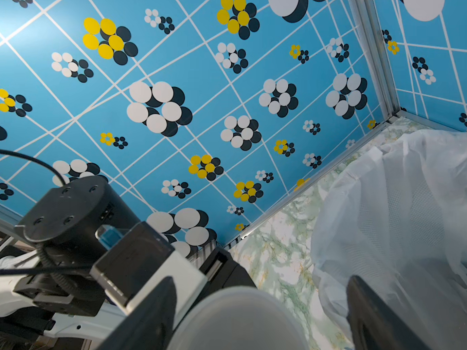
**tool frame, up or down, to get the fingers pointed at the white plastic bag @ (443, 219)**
down

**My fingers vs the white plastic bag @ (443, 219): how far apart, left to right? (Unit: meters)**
right 0.262 m

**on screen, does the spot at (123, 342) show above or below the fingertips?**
below

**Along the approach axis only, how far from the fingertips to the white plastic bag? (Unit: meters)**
0.191 m

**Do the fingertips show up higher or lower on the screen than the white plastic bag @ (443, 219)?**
lower

